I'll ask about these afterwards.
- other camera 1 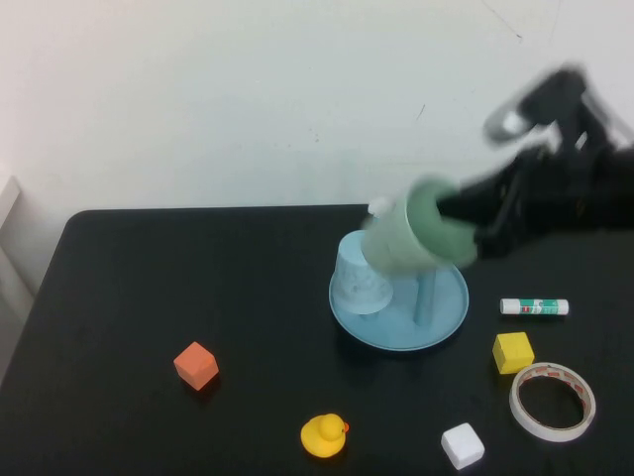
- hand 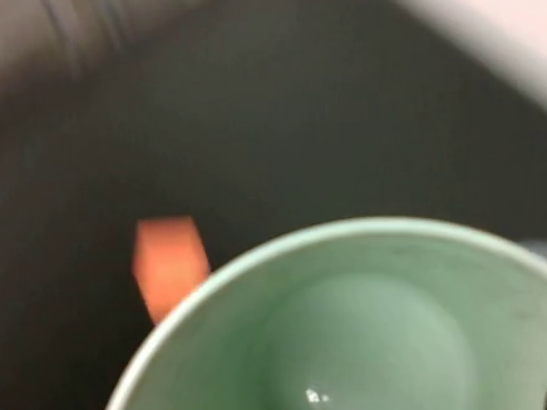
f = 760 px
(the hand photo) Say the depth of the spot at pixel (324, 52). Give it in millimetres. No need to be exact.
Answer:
Depth: 670 mm.
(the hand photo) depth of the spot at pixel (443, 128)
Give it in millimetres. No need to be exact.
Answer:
Looks like 604 mm.
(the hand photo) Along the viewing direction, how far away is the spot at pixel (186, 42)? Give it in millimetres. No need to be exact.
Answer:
Close to 688 mm.
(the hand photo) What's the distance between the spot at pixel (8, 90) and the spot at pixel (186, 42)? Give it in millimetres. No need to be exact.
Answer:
approx 157 mm
